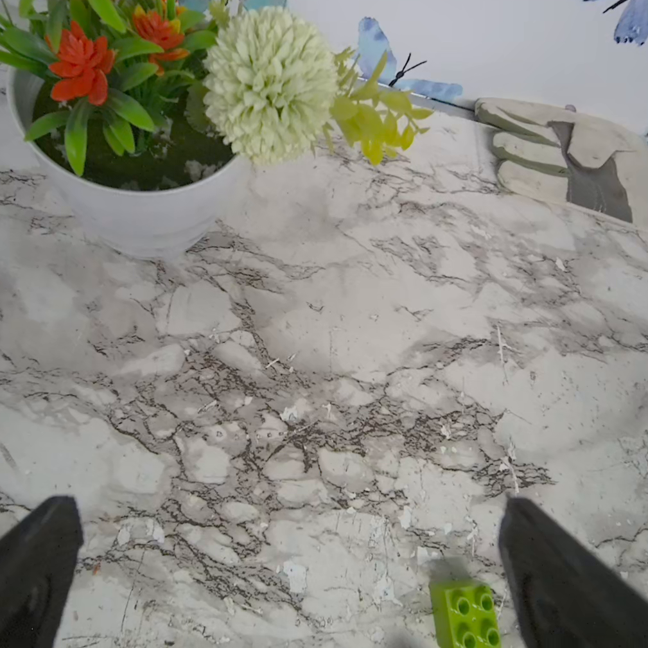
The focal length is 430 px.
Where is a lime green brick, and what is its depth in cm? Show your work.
Location: (465, 614)
Edge pixels: (433, 613), (497, 613)
Size in pixels = 497 − 433 = 64 px
True size ≈ 3.8 cm
Distance = focal length × true size ÷ size in pixels = 430 × 3.8 ÷ 64 = 25.5 cm
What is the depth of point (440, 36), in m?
0.432
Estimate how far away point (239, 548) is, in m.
0.265
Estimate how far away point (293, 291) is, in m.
0.339
